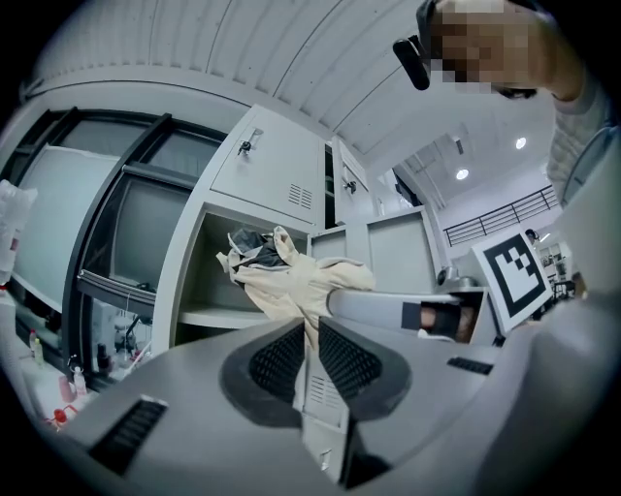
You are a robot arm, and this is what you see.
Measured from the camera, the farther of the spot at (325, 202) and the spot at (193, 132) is the spot at (193, 132).
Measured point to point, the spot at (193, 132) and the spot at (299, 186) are 1521 mm apart.
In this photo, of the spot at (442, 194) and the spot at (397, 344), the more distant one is the spot at (442, 194).
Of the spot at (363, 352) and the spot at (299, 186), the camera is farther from the spot at (299, 186).
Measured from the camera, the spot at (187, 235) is 211 mm away.
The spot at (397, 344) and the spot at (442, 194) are 5844 mm apart.
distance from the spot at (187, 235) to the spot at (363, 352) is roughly 292 mm
